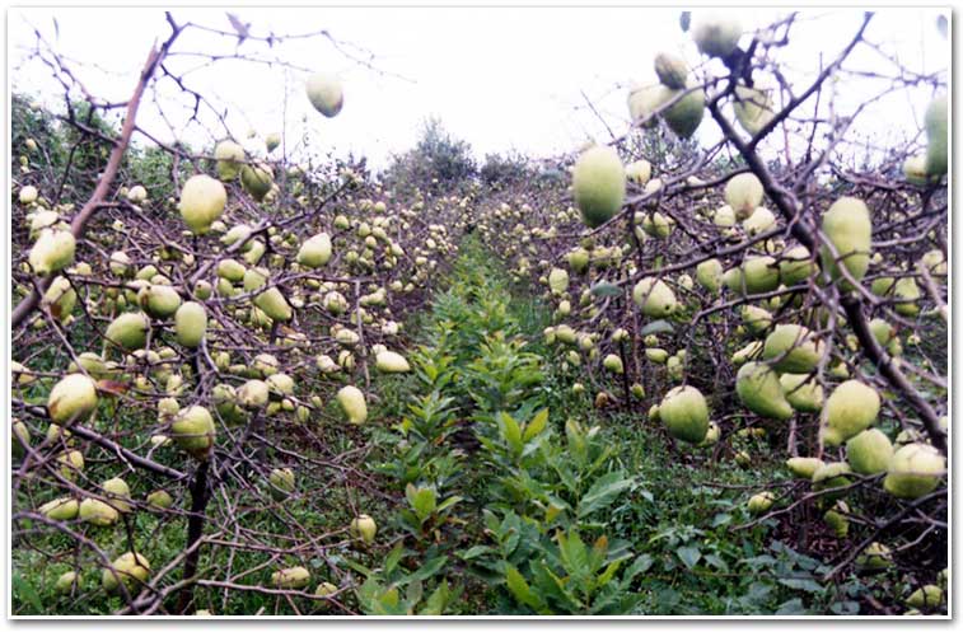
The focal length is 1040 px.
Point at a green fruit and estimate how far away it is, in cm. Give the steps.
Location: (847, 238)
Opposite edges: (846, 288), (847, 196)
Apparent span = sqrt((847 - 846)**2 + (288 - 196)**2) = 92 px
True span ~ 11.0 cm
Distance from the camera = focal length * true span / apparent span = 1040 * 11.0 / 92 = 124.3 cm
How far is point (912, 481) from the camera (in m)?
1.304
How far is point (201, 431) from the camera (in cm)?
159.6
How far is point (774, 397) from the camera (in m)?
1.378
